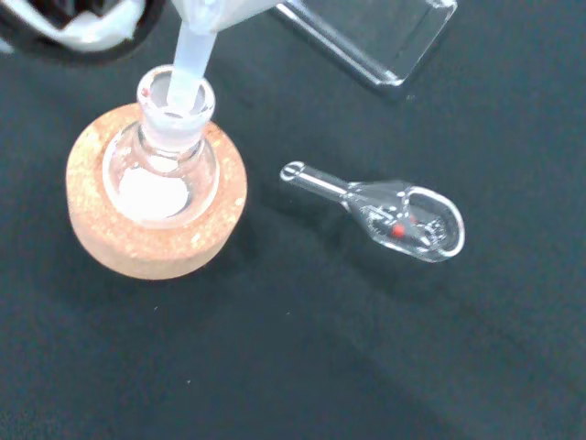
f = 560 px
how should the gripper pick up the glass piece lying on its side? Grip it gently by its narrow stem and lift slowly, since thin glass can crack or slip.
Estimate the real-world distance between pixel [94, 107] and the flask at pixel [161, 165]. (in cm) 8.3
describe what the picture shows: A small glass flask sits on a cork ring with a whitish translucent stem in its neck, next to a scoop-shaped glass piece lying on a dark surface, with part of a clear tray at the top.
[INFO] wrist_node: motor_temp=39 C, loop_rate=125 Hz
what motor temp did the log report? 39 C
Is the flask at pixel [161, 165] nearer to the camera than pixel [569, 256], or the other way round? flask at pixel [161, 165]
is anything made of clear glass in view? Yes, there is clear glassware on the dark surface.
what depth is pixel [174, 276] at
(in cm) 26.6
